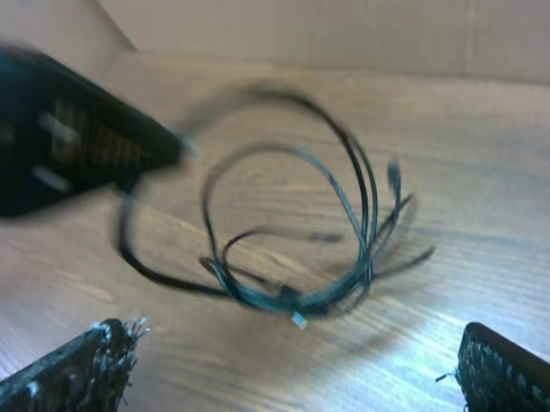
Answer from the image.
Which of point column 22, row 177 and point column 500, row 94 is at the greater distance from the camera? -> Point column 500, row 94.
Quick one: depth of point column 268, row 184, in cm? A rough figure will do. -> Approximately 63 cm.
Estimate the true distance between point column 500, row 94 and point column 268, row 184. Measure in cm. A rough figure will do. -> Approximately 39 cm.
Give me the range from the camera to point column 197, row 160. Measure in cm. A rough figure will do. -> Approximately 72 cm.
Which has more distance from the camera: point column 488, row 394 or point column 277, row 175? -> Point column 277, row 175.
What depth would a depth sensor at the camera report for point column 468, row 387, in cm? A rough figure will do. -> Approximately 9 cm.
